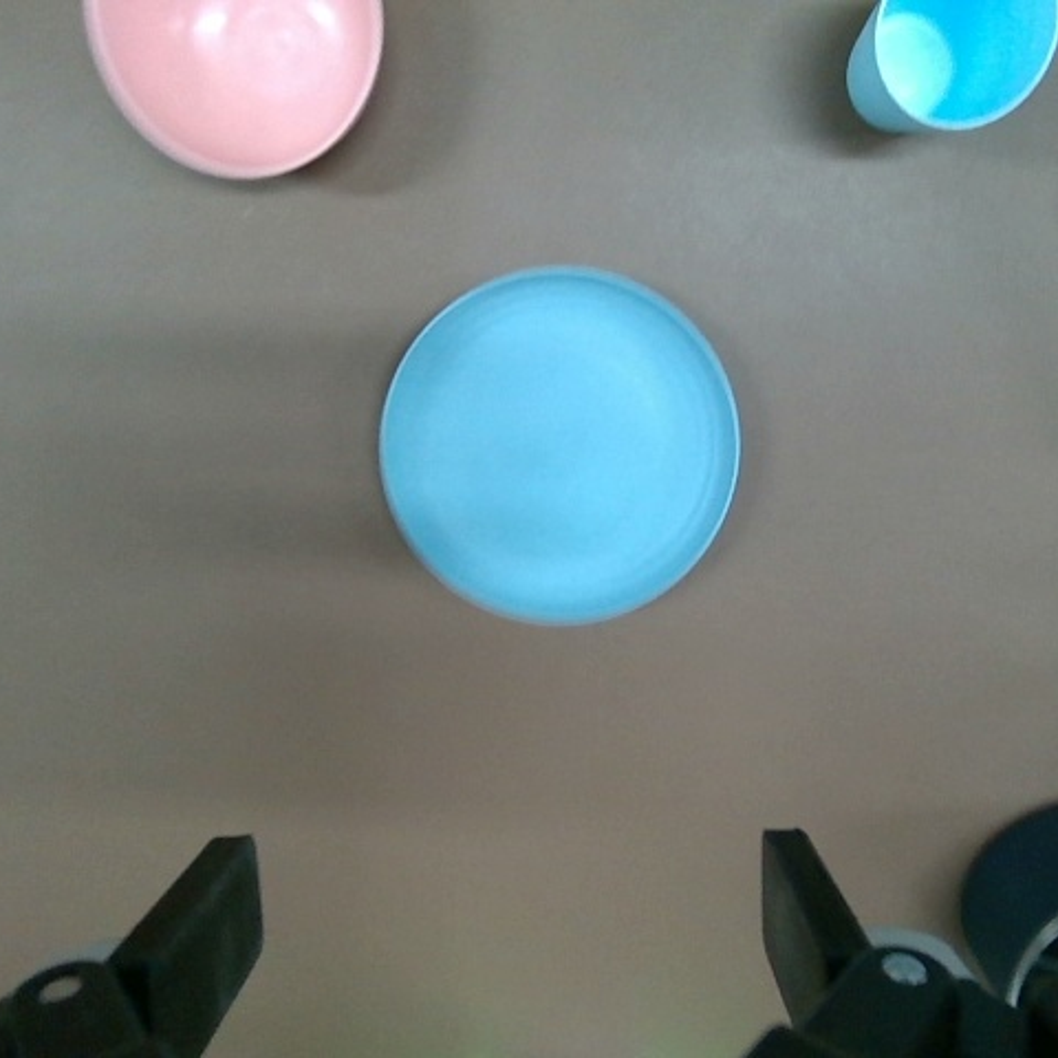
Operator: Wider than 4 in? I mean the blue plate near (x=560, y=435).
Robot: yes
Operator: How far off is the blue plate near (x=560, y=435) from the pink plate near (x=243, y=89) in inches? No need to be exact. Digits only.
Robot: 10
